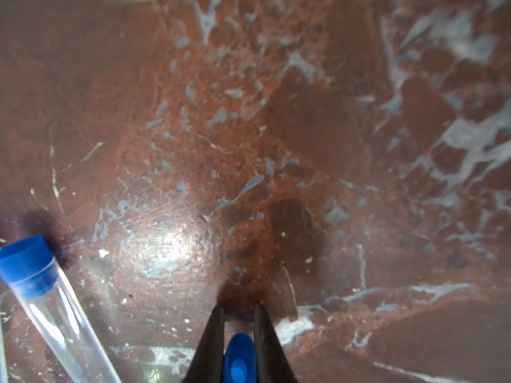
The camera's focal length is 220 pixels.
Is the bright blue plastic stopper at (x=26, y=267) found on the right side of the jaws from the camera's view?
Nope

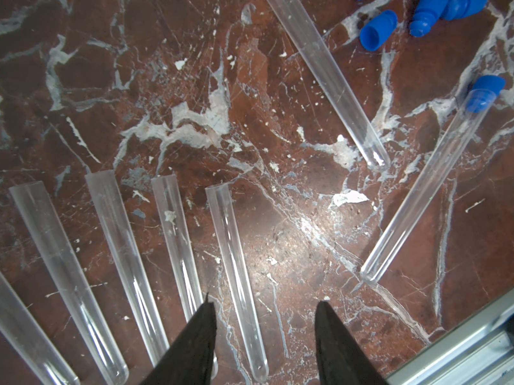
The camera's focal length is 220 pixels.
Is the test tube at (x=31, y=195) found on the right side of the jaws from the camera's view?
Nope

